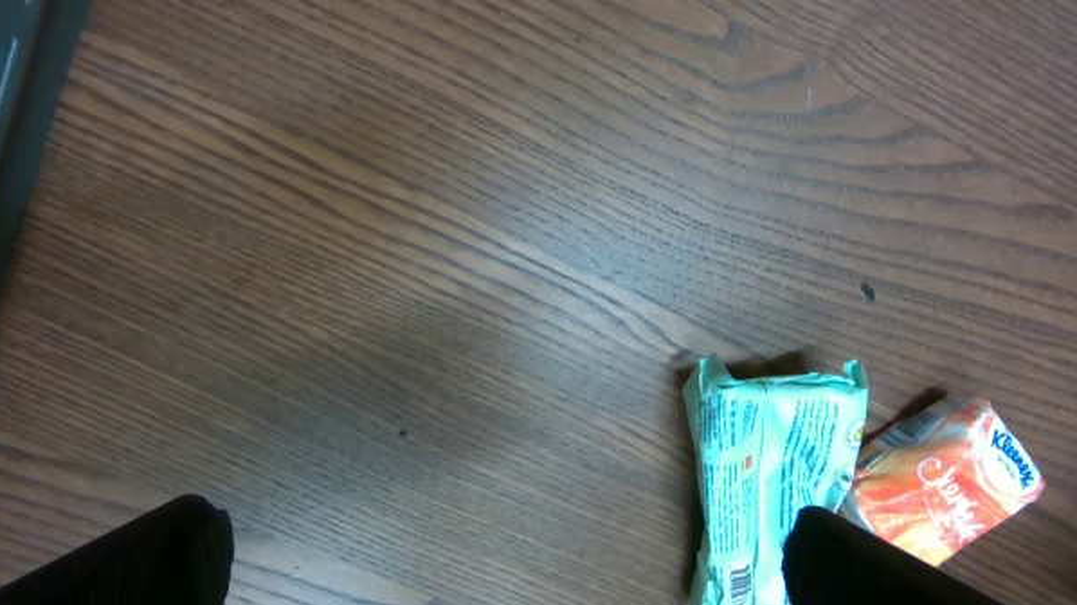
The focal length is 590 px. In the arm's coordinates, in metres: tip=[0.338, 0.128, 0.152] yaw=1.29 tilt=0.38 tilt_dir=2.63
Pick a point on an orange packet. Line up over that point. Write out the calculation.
Orange packet: at (946, 478)
Going straight down, the gripper lands at: (466, 371)
Gap right in the image ≈ 0.206 m
Gap up in the image ≈ -0.043 m
Image right, in the arm's axes = (cos(yaw), sin(yaw)) = (cos(1.29), sin(1.29)) = (0.277, 0.961)
Image up, in the arm's axes = (-sin(yaw), cos(yaw)) = (-0.961, 0.277)
Move = gap right × image right + gap up × image up = 0.206 × (0.277, 0.961) + (-0.043) × (-0.961, 0.277) = (0.098, 0.186) m
New position = tip + move = (0.338, 0.128) + (0.098, 0.186) = (0.436, 0.314) m
Length of the move = √(0.098² + 0.186²) = 0.210 m
Lined up already (within 0.02 m)? 0.210 ≥ 0.02, so no
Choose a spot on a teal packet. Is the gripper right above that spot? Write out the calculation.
Teal packet: at (778, 425)
Going straight down, the gripper lands at: (466, 371)
Gap right in the image ≈ 0.127 m
Gap up in the image ≈ -0.019 m
Image right, in the arm's axes = (cos(yaw), sin(yaw)) = (cos(1.29), sin(1.29)) = (0.277, 0.961)
Image up, in the arm's axes = (-sin(yaw), cos(yaw)) = (-0.961, 0.277)
Move = gap right × image right + gap up × image up = 0.127 × (0.277, 0.961) + (-0.019) × (-0.961, 0.277) = (0.053, 0.117) m
New position = tip + move = (0.338, 0.128) + (0.053, 0.117) = (0.391, 0.245) m
Length of the move = √(0.053² + 0.117²) = 0.128 m
Lined up (within 0.02 m)? 0.128 ≥ 0.02, so no
